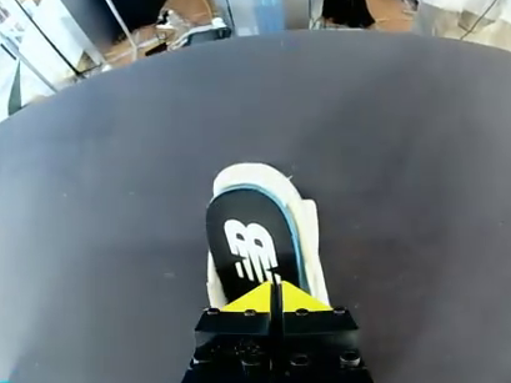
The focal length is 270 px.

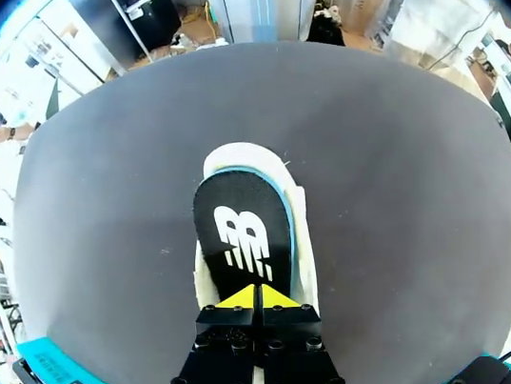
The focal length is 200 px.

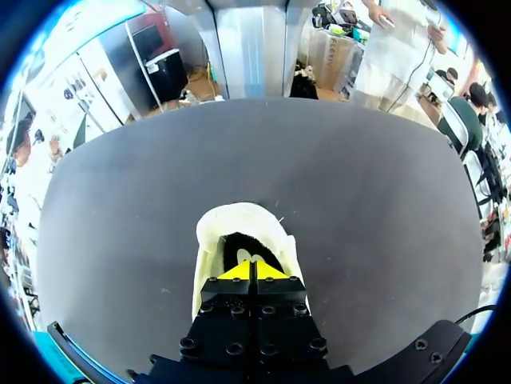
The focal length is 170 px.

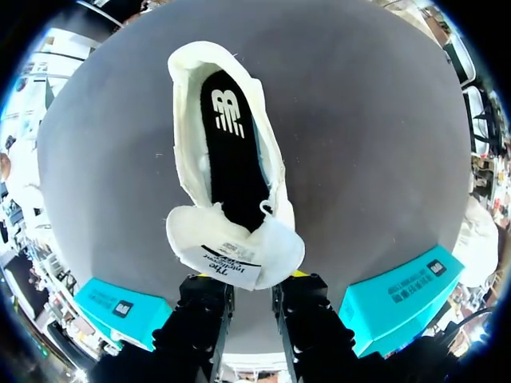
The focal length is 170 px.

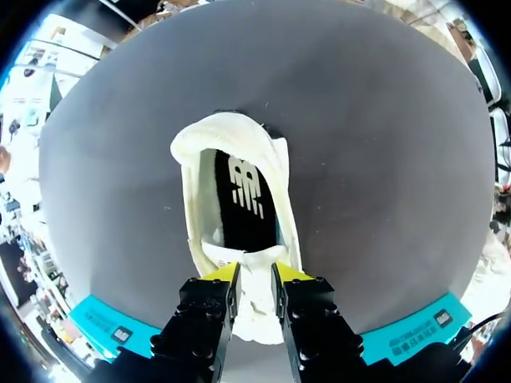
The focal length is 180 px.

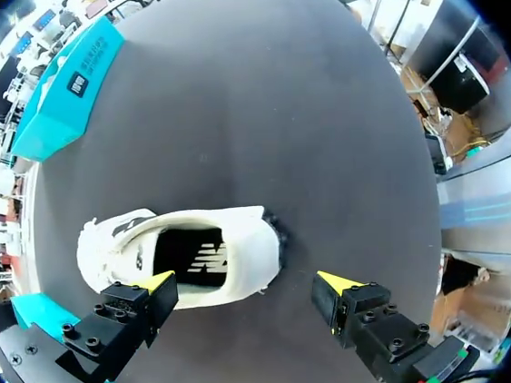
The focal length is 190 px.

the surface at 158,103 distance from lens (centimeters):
27
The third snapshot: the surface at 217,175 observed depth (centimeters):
23
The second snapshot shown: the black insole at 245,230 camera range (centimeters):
11
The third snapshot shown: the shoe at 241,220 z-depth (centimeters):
11
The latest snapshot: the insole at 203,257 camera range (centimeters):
17
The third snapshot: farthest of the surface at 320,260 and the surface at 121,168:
surface at 121,168
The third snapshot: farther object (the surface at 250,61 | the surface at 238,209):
surface at 250,61
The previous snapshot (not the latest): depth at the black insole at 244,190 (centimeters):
16
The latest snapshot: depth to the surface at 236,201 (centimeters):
22
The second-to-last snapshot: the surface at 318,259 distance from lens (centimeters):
21
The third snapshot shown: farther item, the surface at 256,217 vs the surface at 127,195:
surface at 127,195
